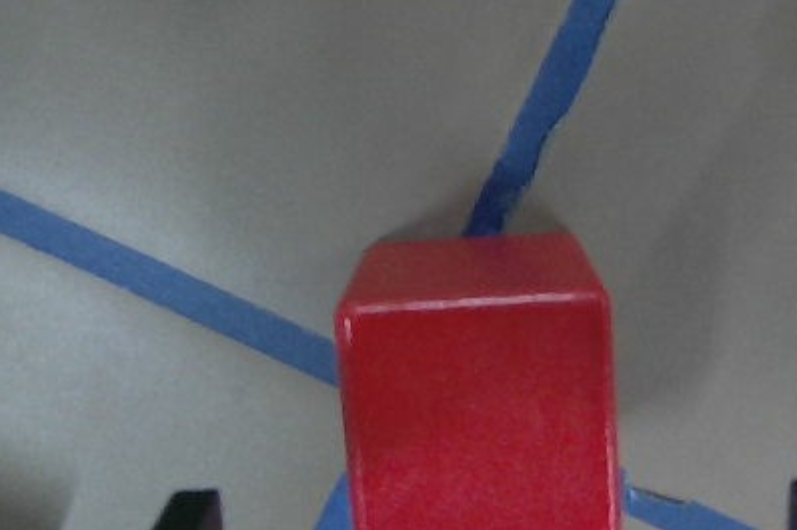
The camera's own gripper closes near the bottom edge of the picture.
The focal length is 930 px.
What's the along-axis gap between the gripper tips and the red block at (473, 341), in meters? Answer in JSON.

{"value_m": 0.007}

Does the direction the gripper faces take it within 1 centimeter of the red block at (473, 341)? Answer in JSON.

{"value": false}

